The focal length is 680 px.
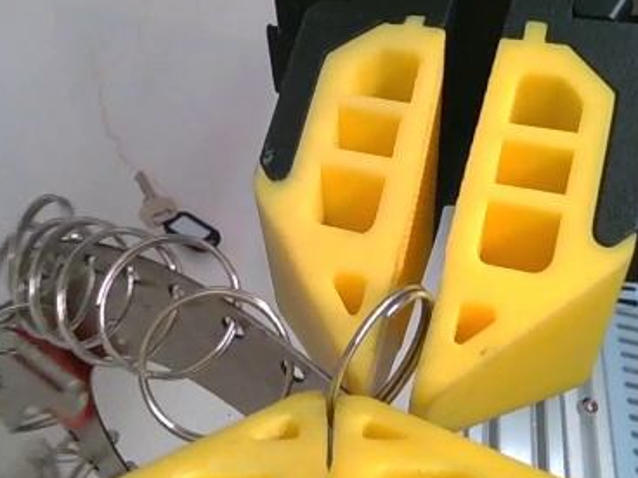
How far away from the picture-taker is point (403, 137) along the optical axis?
10.8cm

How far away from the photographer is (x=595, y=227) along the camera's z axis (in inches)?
3.77

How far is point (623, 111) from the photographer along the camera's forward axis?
4.01 inches

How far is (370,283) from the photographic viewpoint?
10.0 centimetres

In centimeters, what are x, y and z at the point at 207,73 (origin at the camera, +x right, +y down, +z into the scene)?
(-9.6, -14.3, 57.9)

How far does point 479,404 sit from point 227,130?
1.536ft

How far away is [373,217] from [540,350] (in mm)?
32

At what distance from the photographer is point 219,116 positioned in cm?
55.0

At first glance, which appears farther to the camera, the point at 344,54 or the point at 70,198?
the point at 70,198

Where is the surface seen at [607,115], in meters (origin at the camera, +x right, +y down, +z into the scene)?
(0.044, -0.019, 0.102)

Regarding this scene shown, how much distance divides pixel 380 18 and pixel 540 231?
48 mm

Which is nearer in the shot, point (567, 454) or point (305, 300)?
point (305, 300)

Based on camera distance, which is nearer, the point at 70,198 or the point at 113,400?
the point at 113,400

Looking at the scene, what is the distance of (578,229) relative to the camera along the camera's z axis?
3.77 inches

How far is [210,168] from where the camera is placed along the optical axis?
1.693ft

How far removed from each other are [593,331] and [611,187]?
0.82 inches

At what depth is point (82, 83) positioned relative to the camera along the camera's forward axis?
1.823 ft

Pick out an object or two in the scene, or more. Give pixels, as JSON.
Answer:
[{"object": "keyring", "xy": [377, 335]}]
